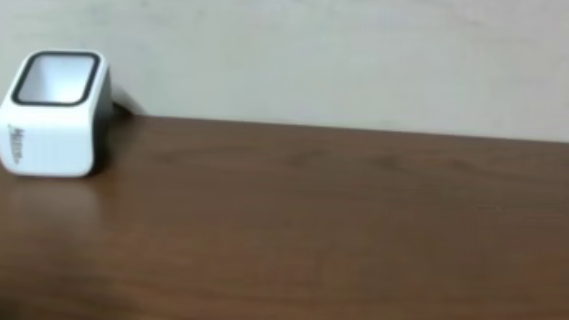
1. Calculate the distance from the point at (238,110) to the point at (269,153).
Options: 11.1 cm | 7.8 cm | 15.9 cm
7.8 cm
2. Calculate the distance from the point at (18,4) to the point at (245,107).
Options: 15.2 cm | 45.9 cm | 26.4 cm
26.4 cm
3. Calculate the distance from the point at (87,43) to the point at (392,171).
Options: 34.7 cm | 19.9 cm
34.7 cm
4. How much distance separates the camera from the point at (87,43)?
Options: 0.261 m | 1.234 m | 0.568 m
0.568 m
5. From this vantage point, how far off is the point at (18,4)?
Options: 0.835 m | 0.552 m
0.552 m
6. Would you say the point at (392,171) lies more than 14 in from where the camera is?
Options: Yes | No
Yes
